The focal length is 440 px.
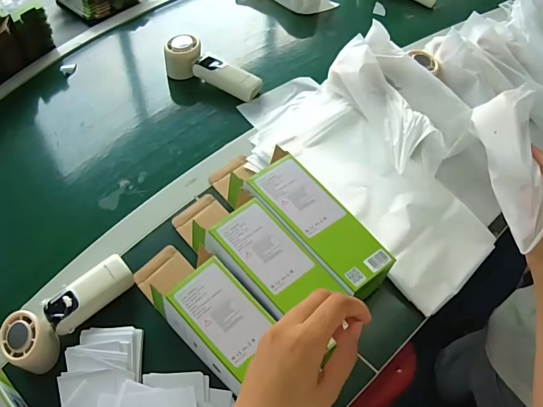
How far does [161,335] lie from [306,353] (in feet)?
0.745

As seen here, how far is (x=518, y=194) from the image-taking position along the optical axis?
1.337 feet

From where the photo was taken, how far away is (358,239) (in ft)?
1.437

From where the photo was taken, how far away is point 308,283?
411mm

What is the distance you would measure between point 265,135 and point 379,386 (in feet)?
1.618

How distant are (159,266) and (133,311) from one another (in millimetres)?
58

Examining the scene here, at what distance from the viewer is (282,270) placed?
0.419 m

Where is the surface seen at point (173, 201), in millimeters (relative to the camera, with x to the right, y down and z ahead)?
(-120, -5, 530)

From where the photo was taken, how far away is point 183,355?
42.3 centimetres

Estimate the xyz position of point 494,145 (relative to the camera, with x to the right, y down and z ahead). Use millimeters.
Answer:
(248, -76, 454)

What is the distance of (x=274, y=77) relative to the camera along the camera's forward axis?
687 millimetres

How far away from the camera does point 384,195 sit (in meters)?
0.524

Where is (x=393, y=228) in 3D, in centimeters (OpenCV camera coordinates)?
(14.0, 2.8, 49.3)

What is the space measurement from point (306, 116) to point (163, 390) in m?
0.394

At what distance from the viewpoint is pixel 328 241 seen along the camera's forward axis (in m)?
0.435

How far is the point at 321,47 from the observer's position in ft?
2.436
